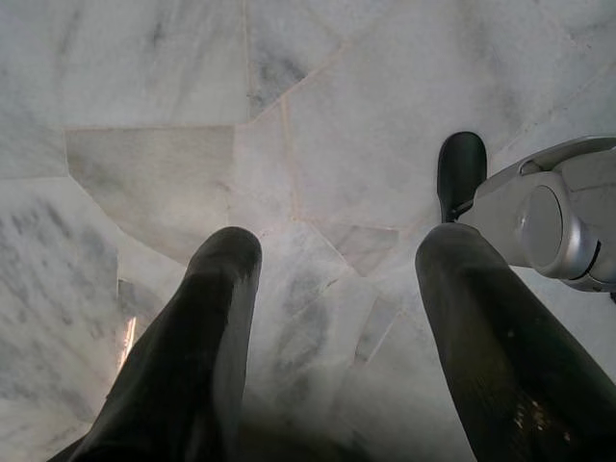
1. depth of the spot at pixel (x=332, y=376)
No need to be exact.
706mm
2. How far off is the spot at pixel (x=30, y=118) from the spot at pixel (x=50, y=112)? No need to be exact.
49mm
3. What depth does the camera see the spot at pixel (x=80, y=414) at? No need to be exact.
857mm
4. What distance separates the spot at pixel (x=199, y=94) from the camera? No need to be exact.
637mm
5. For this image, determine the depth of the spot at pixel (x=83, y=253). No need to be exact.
757mm
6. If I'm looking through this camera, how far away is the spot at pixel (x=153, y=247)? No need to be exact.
709mm
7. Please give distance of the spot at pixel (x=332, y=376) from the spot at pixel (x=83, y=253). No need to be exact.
541mm
